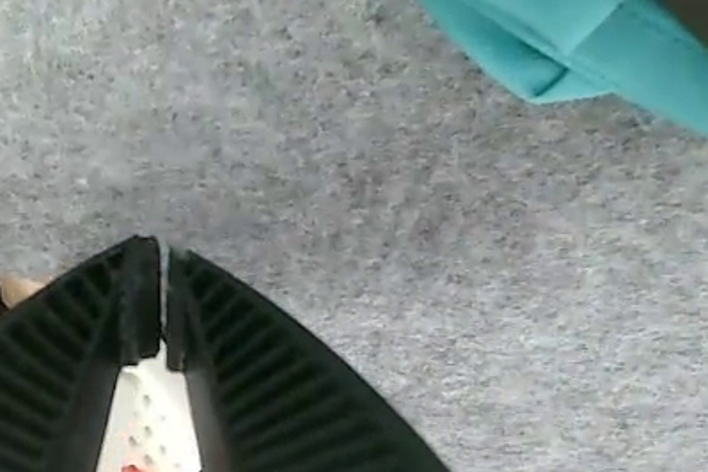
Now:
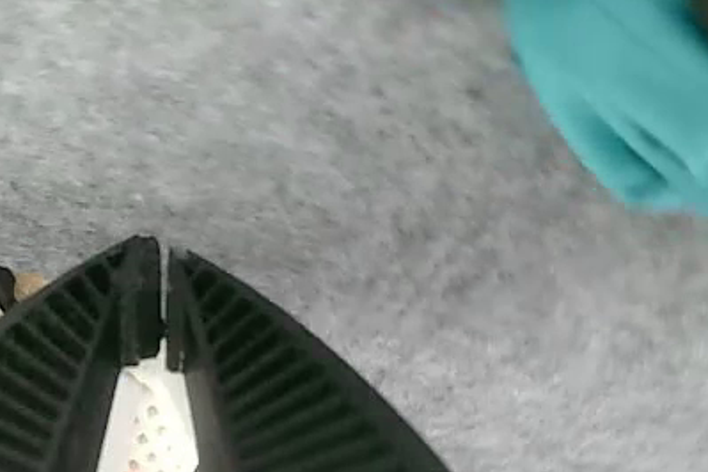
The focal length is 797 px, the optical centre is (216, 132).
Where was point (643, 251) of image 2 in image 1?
[609, 164]
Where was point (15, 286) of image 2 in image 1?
[0, 291]
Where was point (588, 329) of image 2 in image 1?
[577, 260]
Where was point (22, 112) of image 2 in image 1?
out of view
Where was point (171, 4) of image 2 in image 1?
out of view
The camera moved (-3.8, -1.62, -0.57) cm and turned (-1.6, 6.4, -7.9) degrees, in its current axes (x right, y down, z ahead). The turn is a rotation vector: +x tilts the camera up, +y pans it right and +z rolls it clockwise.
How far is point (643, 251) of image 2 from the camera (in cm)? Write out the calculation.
In image 1: (609, 164)
Lens distortion: small
With the camera's turn undone = (609, 164) rotated by (1.6, -6.4, 7.9) degrees = (497, 186)
Parallax in x = 497 - 643 = -146 px
Pixels from centre = 497 - 216 = 281 px
Depth = (focal length * move right - pixels from centre * move ahead) / parallax = (797 * (-3.8) - 281 * (-0.57)) / (-146) = (-3028.6 - (-160.17)) / (-146) = -2868.43 / (-146) = 19.6 cm
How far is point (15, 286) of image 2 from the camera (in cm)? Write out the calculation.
In image 1: (0, 291)
Lens distortion: small
With the camera's turn undone = (0, 291) rotated by (1.6, -6.4, 7.9) degrees = (-117, 235)
Parallax in x = -117 - 15 = -132 px
Pixels from centre = -117 - 216 = -333 px
Depth = (focal length * move right - pixels from centre * move ahead) / parallax = (797 * (-3.8) - (-333) * (-0.57)) / (-132) = (-3028.6 - 189.81) / (-132) = -3218.41 / (-132) = 24.4 cm
